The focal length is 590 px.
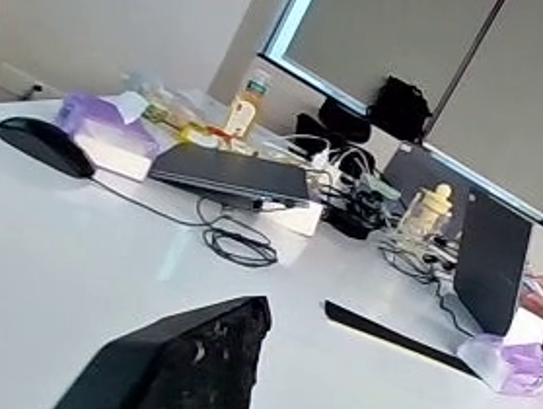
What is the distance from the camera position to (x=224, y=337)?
86mm

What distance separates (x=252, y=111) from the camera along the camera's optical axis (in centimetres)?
133.8

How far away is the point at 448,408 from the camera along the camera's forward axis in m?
0.601

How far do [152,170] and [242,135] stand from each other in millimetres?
482

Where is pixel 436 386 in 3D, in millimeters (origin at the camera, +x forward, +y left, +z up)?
(650, -188, -212)

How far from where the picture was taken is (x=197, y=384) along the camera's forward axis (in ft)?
0.251

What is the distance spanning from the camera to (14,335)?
1.334 ft

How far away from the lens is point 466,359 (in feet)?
2.546

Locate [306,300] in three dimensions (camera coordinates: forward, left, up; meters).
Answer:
(0.717, -0.041, -0.116)

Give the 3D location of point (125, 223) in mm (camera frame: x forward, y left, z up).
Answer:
(682, 148, -22)

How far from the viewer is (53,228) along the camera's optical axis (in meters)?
0.587

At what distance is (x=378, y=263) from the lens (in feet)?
3.603

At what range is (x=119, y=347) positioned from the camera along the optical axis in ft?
0.245
